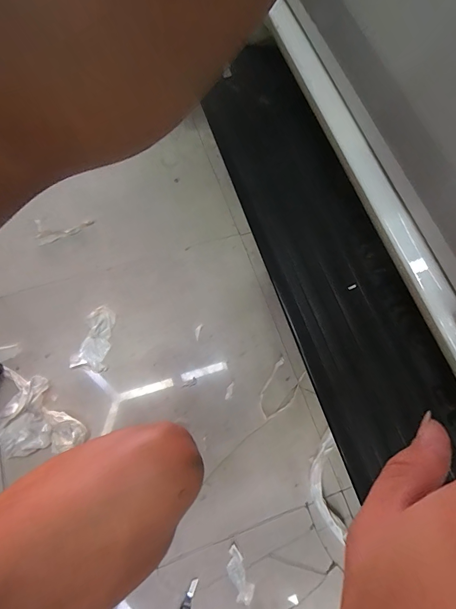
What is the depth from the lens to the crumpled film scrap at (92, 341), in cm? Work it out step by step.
Edges: (104, 305), (91, 370)
Real size across the line of sight ≈ 14.3 cm
Size in pixels = √((104 - 91)² + (370 - 305)²) = 66 px
Focal length ≈ 340 px
Depth = focal length × real size / size in pixels = 340 × 14.3 / 66 = 73.7 cm
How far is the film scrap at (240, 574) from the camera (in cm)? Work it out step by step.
Edges: (231, 546), (249, 604)
Real size across the line of sight ≈ 10.9 cm
Size in pixels = √((249 - 231)² + (604 - 546)²) = 61 px
Depth = focal length × real size / size in pixels = 340 × 10.9 / 61 = 60.8 cm
